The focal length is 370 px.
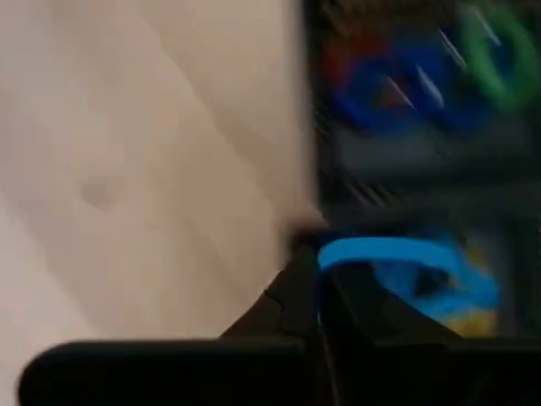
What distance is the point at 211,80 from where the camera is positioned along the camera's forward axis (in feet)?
0.73

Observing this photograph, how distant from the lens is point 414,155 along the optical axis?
208mm

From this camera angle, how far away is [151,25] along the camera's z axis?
8.83 inches

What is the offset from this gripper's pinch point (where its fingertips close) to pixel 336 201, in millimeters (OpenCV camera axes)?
(16, -19, 61)

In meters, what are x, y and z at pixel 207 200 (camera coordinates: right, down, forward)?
(-0.038, -0.002, 0.225)

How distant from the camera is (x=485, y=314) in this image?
19.1cm

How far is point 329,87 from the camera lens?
194 mm

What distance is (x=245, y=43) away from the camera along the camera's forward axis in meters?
0.22

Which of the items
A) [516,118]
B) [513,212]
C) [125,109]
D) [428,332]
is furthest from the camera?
[125,109]

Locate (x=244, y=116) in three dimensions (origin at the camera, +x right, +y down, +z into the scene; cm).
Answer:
(-1.6, -5.2, 22.0)

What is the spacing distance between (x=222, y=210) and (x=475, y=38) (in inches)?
6.54

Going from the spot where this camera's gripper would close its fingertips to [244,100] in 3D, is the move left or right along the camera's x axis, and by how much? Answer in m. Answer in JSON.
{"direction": "left", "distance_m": 0.031}

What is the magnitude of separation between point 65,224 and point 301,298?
214mm

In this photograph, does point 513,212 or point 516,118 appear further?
point 516,118

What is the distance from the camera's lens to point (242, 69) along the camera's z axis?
0.22 meters

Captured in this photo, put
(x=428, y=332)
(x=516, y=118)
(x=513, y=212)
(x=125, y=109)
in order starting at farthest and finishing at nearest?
(x=125, y=109), (x=516, y=118), (x=513, y=212), (x=428, y=332)

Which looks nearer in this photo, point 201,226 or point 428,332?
point 428,332

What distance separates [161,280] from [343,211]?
0.13 m

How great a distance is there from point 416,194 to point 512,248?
0.07m

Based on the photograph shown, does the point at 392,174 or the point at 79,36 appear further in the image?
the point at 79,36

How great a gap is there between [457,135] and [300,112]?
0.09 m

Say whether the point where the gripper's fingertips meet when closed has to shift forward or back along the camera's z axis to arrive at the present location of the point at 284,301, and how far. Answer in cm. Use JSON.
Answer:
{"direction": "back", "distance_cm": 3.9}

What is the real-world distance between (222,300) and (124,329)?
67mm

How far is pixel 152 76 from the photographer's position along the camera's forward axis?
0.23 metres

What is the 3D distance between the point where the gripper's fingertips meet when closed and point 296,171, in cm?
11.5

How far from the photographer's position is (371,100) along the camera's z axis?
0.628 feet

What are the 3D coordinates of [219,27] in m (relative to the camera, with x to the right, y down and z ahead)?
(-0.031, -0.105, 0.220)
